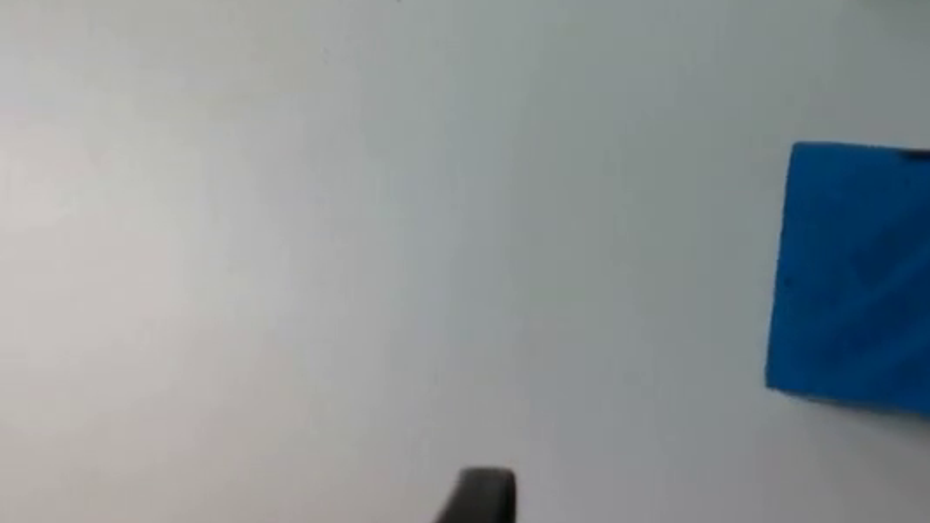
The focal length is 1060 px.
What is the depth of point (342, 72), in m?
0.321
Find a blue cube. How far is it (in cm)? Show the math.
Position in the image: (915, 281)
Edges: (903, 413), (923, 150)
Size in pixels = sqrt((923 - 903)^2 + (413 - 150)^2) = 264 px
Actual size: about 5.0 cm
Depth = focal length * actual size / size in pixels = 1060 * 5.0 / 264 = 20.1 cm
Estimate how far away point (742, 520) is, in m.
0.255
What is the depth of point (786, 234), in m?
0.214
